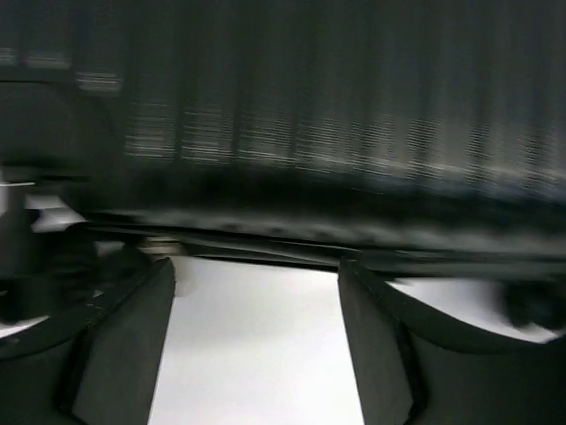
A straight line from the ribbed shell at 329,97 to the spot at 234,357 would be 10.4 in long.
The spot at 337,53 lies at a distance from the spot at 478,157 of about 3.0 in.
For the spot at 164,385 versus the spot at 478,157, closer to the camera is the spot at 478,157.
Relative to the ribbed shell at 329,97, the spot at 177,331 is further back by 7.2 in.
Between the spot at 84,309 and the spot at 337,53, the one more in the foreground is the spot at 84,309.
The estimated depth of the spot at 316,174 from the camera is 6.7 in.
